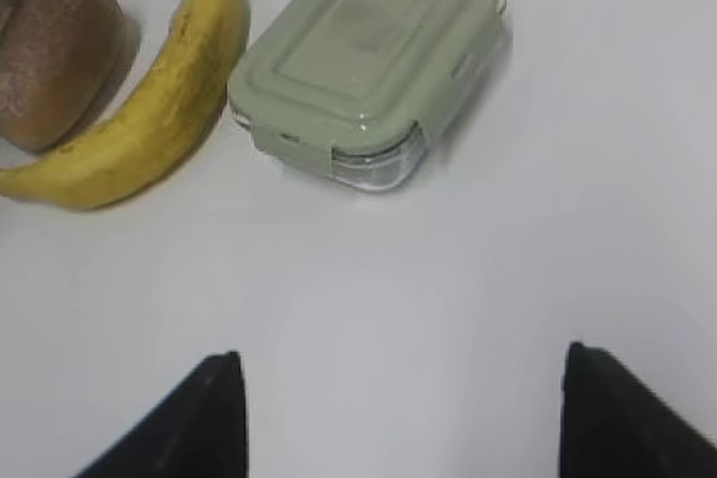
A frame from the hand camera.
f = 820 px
how far left-right is the lunch box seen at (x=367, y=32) relative to the hand
In inches, please. Answer in JSON. Positive means right.
=> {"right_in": -0.4}
Advance the TCP 20 inches along its approach direction: would it remain short of the lunch box? Answer in JSON.
=> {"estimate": false}
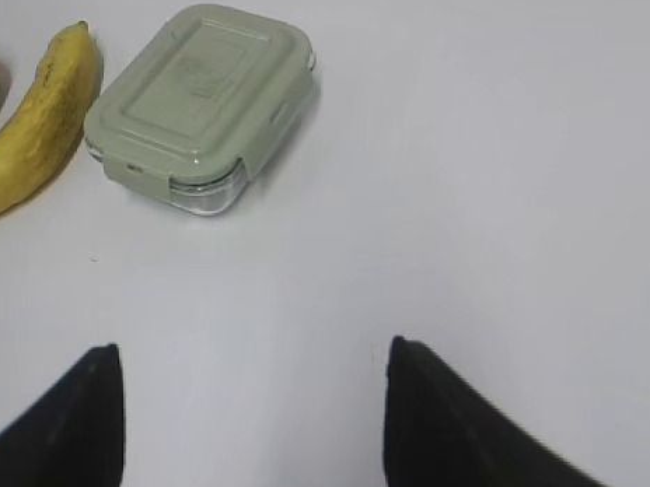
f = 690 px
how far left-right is the lunch box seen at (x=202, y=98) relative to the hand
In inches, please. Answer in JSON. Count right as positive.
=> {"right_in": -0.9}
Advance the TCP 20 inches along its approach direction: would it remain short of the lunch box? Answer in JSON.
=> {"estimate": false}
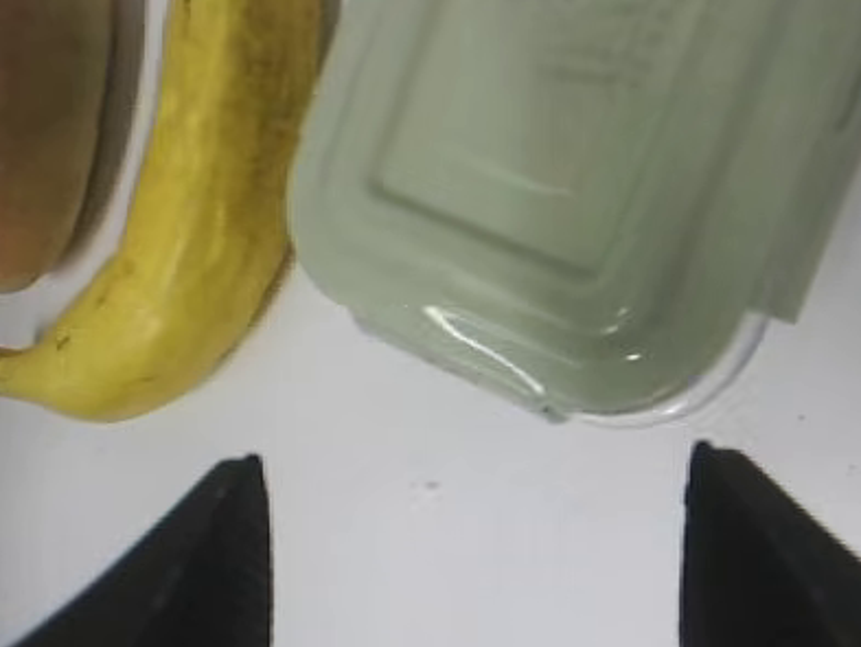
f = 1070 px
how far left-right is the lunch box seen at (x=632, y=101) relative to the hand
In inches, please. Answer in JSON. Use signs: + is right.
=> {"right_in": 1.2}
Advance the TCP 1.5 inches along its approach direction: would it remain short of the lunch box? Answer in JSON.
=> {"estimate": true}
